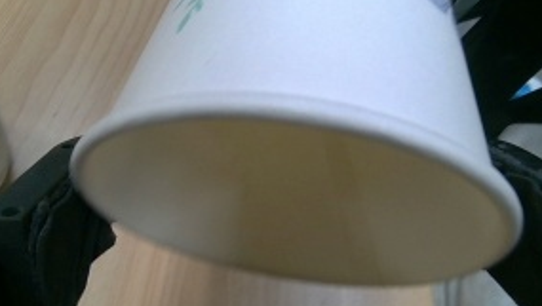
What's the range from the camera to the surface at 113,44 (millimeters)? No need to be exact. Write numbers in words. two hundred fifty millimetres
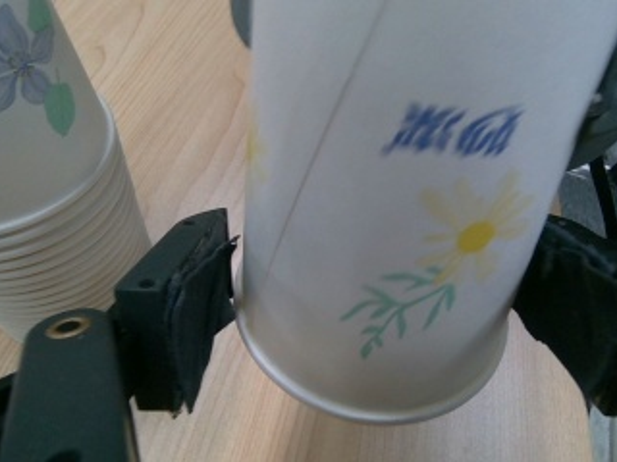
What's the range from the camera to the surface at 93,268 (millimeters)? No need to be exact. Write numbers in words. one hundred fifty-seven millimetres
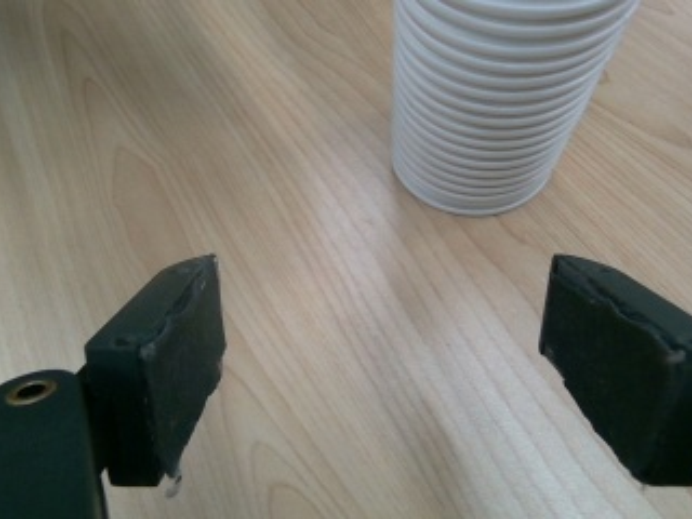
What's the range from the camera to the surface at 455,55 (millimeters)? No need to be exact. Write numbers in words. one hundred thirty-four millimetres
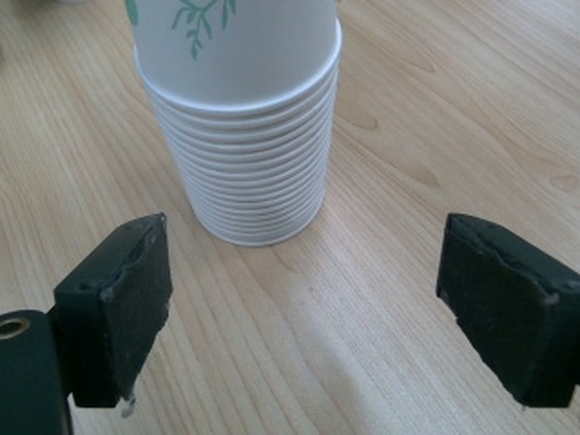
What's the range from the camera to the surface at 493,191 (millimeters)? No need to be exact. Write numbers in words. two hundred sixteen millimetres
